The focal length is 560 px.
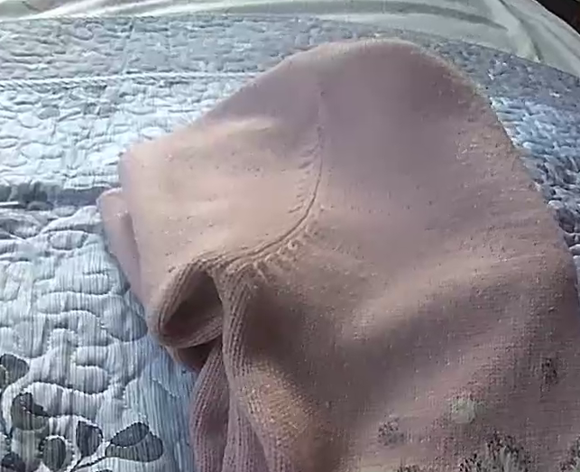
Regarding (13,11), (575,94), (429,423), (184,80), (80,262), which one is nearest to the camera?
(429,423)

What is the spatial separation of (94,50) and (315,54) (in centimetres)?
34.4

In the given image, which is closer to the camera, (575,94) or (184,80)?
(184,80)

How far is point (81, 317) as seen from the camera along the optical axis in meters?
0.28

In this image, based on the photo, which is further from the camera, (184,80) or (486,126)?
(184,80)

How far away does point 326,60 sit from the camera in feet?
0.96

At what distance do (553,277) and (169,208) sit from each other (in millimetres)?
191

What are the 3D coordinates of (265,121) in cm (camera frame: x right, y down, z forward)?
(-1.3, -6.4, 30.2)

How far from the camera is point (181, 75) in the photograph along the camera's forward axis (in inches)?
20.53

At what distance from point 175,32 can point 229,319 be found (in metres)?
0.51

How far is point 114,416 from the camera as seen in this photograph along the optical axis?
0.24 metres

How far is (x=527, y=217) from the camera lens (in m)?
0.27

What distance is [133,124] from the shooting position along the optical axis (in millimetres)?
437

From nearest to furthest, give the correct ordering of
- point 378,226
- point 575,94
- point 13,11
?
point 378,226, point 13,11, point 575,94

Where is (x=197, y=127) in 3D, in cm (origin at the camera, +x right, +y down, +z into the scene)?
(-5.2, -6.5, 32.1)

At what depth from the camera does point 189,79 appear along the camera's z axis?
1.691 feet

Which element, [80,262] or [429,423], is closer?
[429,423]

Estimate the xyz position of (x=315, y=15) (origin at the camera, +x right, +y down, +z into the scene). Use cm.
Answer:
(3.5, -29.6, 69.6)

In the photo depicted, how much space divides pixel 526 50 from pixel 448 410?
74.5 centimetres

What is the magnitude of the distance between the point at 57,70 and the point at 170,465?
0.43 m

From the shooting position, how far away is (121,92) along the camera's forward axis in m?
0.48

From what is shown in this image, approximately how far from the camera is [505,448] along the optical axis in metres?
0.22

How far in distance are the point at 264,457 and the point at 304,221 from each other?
0.11 metres
